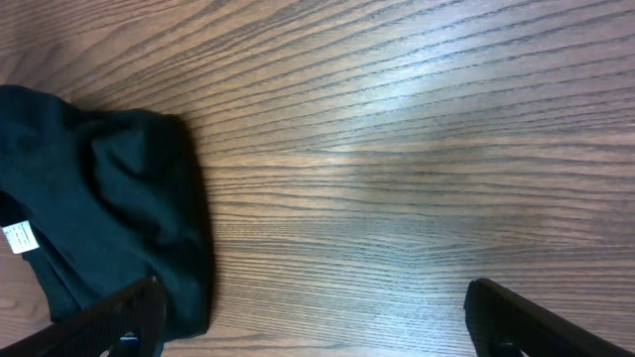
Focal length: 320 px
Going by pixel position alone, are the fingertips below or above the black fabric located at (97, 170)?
below

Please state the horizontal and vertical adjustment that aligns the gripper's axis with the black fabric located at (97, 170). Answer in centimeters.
17.1 centimeters to the left; 2.7 centimeters down

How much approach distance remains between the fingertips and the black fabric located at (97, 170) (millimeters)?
around 156 millimeters

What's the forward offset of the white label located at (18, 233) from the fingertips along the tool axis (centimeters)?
around 16.8 centimeters

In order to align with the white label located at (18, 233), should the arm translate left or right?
left

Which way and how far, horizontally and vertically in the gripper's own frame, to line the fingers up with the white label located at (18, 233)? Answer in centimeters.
27.0 centimeters to the left; 9.6 centimeters down

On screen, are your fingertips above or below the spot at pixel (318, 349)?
above

